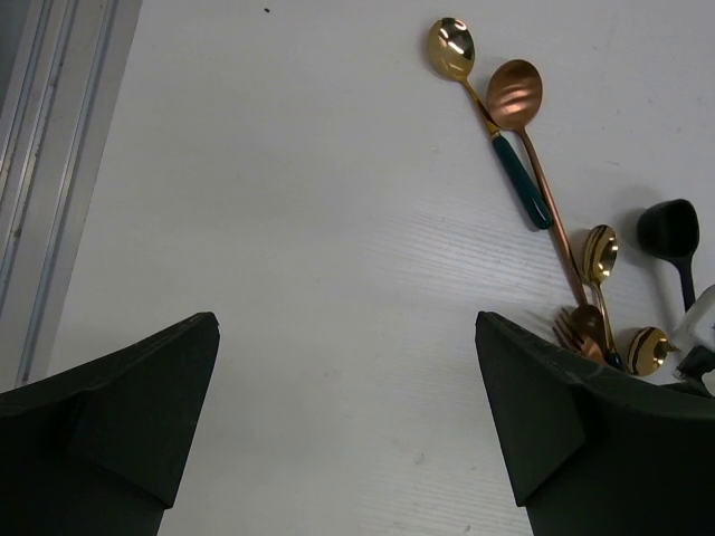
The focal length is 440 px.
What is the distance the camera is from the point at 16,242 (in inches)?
13.12

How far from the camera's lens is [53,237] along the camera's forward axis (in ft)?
1.095

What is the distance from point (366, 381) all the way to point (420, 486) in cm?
9.0

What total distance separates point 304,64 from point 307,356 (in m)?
0.228

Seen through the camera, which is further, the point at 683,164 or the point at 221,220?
the point at 683,164

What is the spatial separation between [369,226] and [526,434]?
9.73 inches

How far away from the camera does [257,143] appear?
1.100 ft

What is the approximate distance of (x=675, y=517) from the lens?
2.38 inches

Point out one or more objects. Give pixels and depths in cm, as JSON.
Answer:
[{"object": "copper spoon", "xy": [515, 95], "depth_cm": 33.4}, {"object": "gold spoon", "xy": [451, 50], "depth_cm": 33.3}, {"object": "metal rail", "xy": [45, 168], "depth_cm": 33.6}]

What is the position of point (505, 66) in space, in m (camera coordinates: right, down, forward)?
(0.110, -0.158, 0.331)

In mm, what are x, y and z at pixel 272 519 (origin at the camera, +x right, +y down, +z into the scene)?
(-65, 181, 319)

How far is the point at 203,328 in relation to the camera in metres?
0.140

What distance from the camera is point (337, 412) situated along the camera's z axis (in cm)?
32.8

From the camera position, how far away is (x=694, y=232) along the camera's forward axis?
0.329m

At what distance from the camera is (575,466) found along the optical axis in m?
0.082

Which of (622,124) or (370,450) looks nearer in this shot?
(370,450)

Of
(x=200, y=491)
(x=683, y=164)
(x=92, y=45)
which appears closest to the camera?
(x=200, y=491)

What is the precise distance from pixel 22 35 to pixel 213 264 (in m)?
0.241
